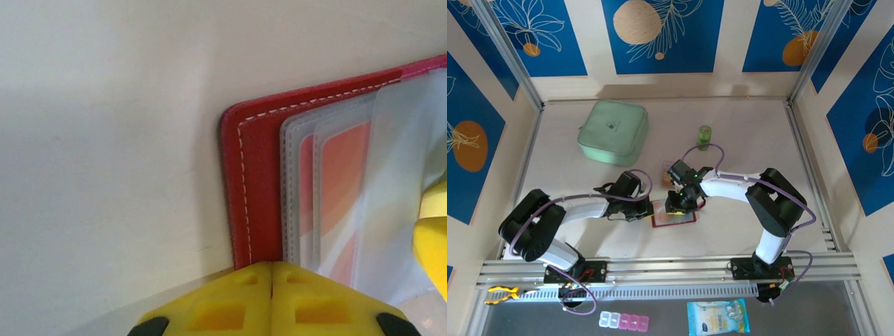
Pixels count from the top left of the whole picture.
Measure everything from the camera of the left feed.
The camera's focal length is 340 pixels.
Which ways, and how much each, should the gripper shift so its fingertips land on the card holder near (250, 181)? 0.6 cm to the left, 3.2 cm up and 0.1 cm back
